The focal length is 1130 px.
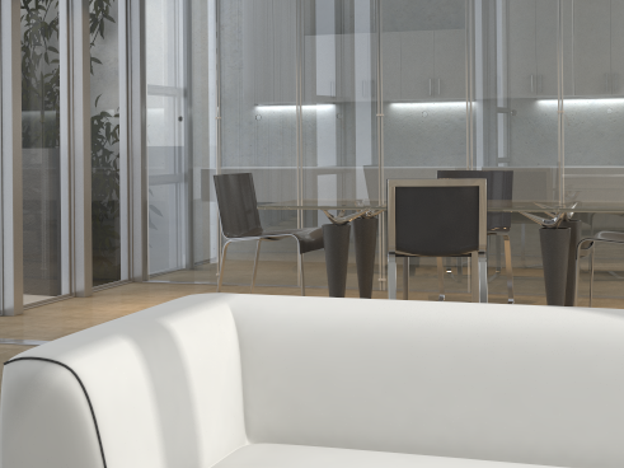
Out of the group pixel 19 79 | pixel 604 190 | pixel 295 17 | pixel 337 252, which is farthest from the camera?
pixel 295 17

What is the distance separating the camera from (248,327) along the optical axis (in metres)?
2.95

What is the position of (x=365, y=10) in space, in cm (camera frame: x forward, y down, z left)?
(843, -169, -40)

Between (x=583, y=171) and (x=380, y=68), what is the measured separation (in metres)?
1.67

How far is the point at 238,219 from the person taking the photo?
7491 millimetres

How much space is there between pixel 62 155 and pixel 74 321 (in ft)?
4.94

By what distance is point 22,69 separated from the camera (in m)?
7.67

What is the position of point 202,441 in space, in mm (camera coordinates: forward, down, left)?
(2674, 481, 255)

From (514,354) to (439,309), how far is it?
23 centimetres

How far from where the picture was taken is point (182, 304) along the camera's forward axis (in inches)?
115

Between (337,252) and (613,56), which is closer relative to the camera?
(337,252)

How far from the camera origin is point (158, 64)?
9053mm

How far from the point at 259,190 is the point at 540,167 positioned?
2.18m

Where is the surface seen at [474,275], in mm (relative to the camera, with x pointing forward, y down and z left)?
(6767, 241, -968)

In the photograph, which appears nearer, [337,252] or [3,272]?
[337,252]

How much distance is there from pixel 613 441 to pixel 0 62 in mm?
5709

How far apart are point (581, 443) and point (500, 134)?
5736 millimetres

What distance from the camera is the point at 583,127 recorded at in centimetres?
799

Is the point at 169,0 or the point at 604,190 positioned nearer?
the point at 604,190

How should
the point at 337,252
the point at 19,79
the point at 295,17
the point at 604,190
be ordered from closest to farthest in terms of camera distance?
the point at 337,252
the point at 19,79
the point at 604,190
the point at 295,17

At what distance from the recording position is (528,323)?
9.00 ft

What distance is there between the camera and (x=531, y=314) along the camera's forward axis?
2.77 meters

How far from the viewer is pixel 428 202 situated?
20.2 ft
